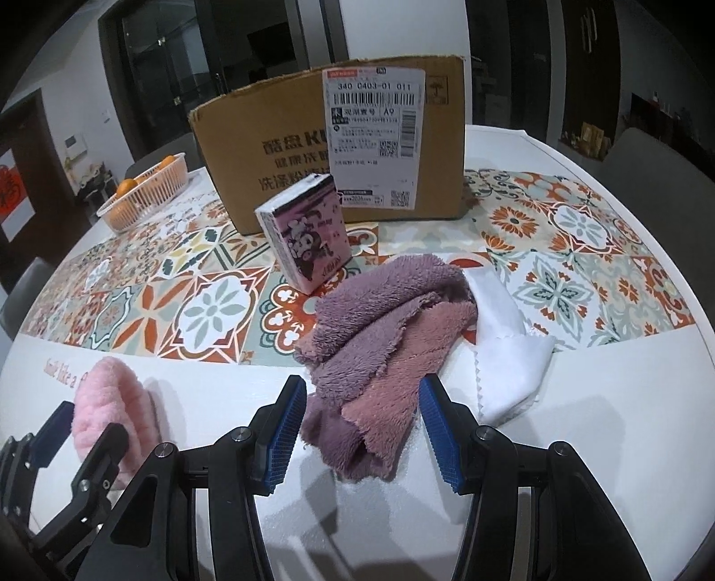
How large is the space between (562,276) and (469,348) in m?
0.113

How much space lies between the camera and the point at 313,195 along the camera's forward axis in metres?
0.160

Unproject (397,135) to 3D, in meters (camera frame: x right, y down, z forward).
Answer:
(0.027, -0.132, 0.180)

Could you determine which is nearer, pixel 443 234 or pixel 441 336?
pixel 441 336

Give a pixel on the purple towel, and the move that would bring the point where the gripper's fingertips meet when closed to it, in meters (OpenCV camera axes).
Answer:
(380, 340), offset (0.008, -0.021, 0.004)

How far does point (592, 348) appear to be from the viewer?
0.135 meters

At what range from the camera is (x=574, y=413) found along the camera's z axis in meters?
0.113

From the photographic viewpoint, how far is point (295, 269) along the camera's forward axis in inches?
7.06

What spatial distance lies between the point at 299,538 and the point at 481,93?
3.652 meters

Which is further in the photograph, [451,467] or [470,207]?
[470,207]

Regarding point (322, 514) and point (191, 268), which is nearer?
point (322, 514)

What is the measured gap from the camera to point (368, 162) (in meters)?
0.201

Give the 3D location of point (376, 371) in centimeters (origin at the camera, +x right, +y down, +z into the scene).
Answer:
(0.7, 2.9, 12.7)

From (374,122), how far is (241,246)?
0.581 feet

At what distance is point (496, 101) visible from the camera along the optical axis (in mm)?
2256

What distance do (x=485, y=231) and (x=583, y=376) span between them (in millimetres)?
151

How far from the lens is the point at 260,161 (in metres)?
0.202

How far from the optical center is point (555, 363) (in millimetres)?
135
